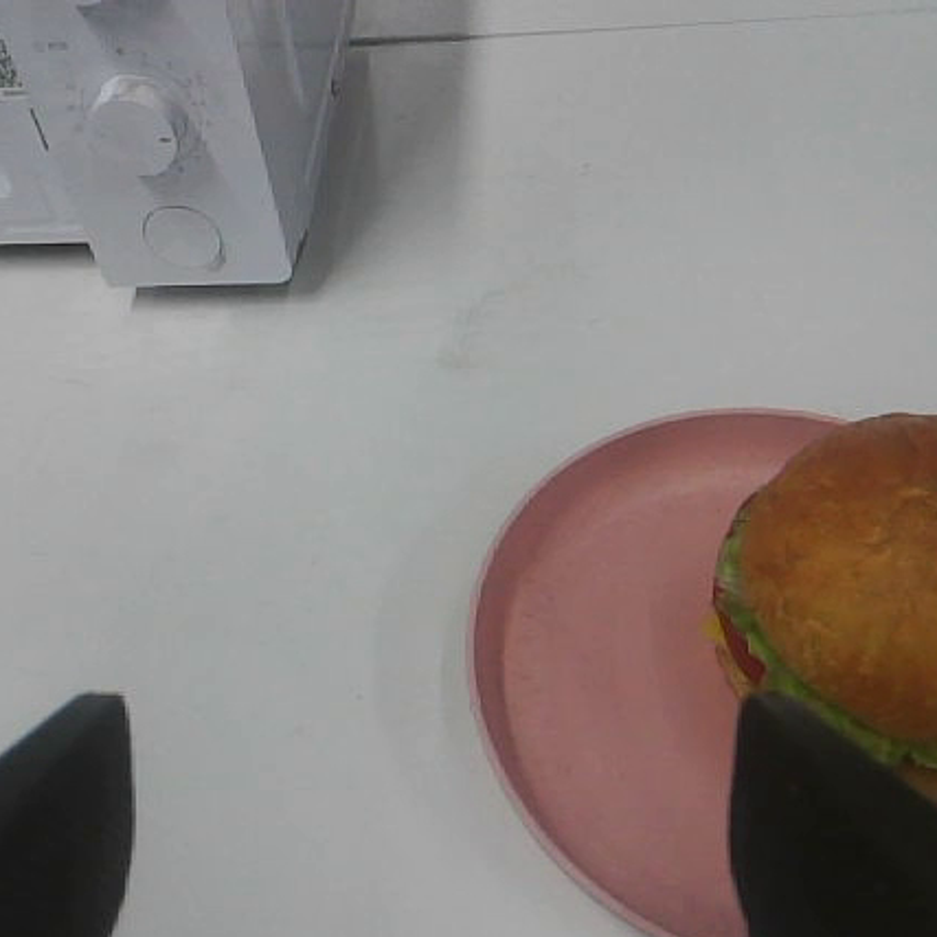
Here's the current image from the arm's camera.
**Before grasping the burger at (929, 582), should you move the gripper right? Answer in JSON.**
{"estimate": true}

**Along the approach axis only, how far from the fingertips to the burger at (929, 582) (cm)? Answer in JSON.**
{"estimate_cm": 16.0}

